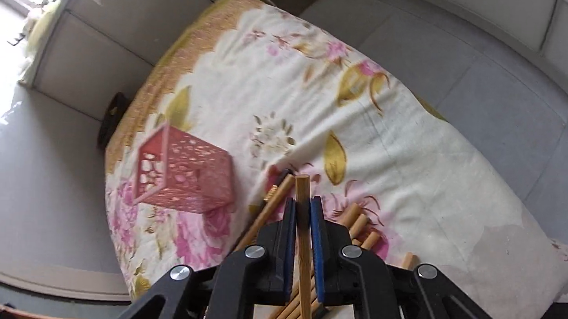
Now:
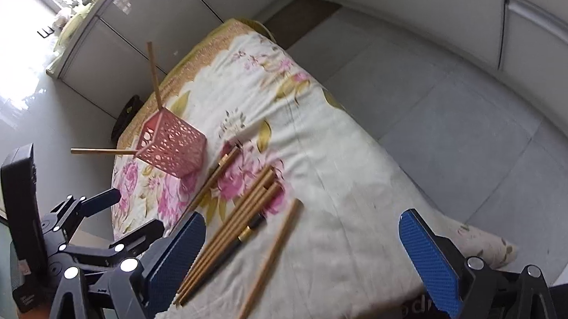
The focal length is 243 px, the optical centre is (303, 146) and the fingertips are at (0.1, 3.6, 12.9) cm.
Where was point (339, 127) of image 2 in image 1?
[453, 150]
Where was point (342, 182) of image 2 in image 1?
[470, 227]
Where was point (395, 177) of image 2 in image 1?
[523, 215]
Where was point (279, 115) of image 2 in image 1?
[353, 127]
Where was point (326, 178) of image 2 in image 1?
[448, 224]
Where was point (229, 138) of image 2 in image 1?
[274, 162]
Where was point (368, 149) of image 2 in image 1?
[494, 181]
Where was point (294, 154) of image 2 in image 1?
[393, 189]
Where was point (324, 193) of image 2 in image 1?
[448, 242]
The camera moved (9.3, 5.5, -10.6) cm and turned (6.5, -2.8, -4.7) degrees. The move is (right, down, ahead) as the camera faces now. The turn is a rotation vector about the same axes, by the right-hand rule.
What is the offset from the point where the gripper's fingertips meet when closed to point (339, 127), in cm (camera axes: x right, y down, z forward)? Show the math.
In image 1: (453, 150)
Lens distortion: too large to triangulate
Depth by eye ≈ 27.3 cm
Right of the camera ≈ 4.2 cm
Down from the camera ≈ -2.1 cm
Offset = (right, down, depth) − fingertips = (4.2, -2.1, 27.3) − (0.1, 3.6, 12.9) = (4.1, -5.7, 14.4) cm
Would closing now pinch that exact spot? no
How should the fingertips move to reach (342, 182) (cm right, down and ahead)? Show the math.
In image 1: (470, 227)
Lens distortion: too large to triangulate
Depth by eye ≈ 24.0 cm
Right of the camera ≈ 4.0 cm
Down from the camera ≈ 3.6 cm
Offset = (right, down, depth) − fingertips = (4.0, 3.6, 24.0) − (0.1, 3.6, 12.9) = (3.9, 0.0, 11.1) cm
Would closing now pinch that exact spot? no
